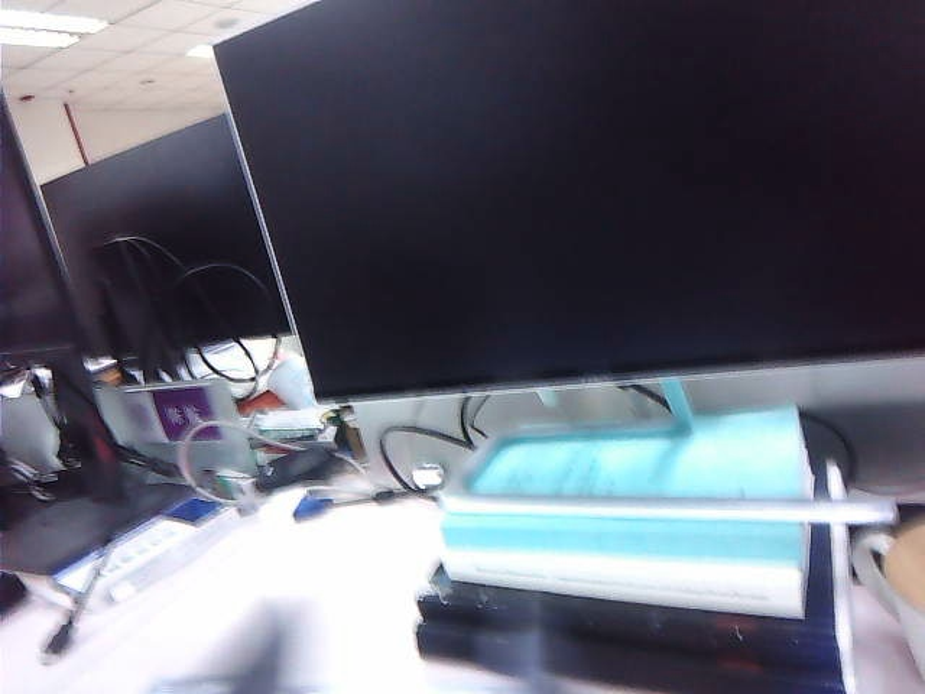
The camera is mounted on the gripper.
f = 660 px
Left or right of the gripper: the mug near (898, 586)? Right
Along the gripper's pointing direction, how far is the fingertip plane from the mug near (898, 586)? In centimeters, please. 18 centimeters
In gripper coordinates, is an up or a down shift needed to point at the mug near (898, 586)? Down
